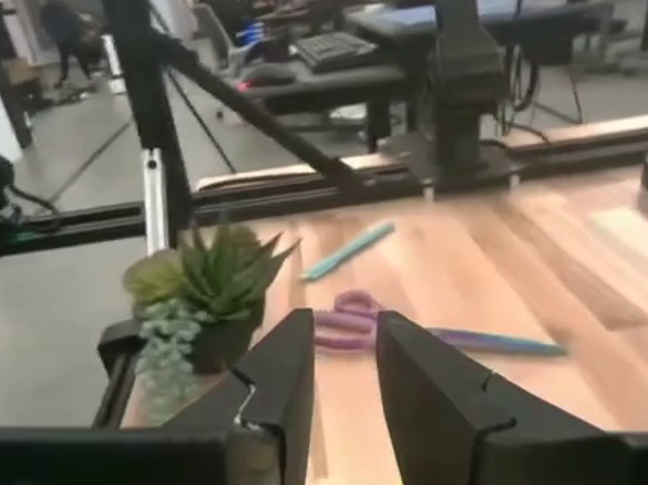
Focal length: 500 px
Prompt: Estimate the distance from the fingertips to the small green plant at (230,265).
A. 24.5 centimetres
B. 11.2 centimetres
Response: A. 24.5 centimetres

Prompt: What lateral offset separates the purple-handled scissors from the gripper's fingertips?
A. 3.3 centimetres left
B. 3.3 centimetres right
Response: B. 3.3 centimetres right

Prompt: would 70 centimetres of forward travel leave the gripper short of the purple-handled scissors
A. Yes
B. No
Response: B. No

